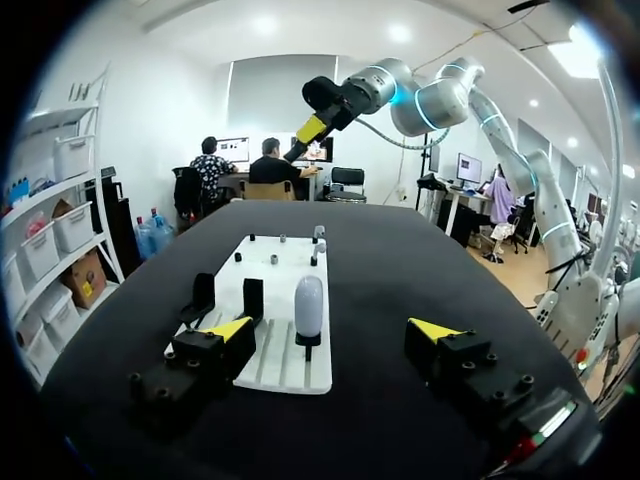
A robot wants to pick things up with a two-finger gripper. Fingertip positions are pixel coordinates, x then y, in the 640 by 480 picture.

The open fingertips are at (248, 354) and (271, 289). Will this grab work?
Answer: No

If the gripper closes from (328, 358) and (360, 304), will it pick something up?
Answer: No

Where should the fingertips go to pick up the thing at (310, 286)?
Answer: [[282, 316], [334, 320]]

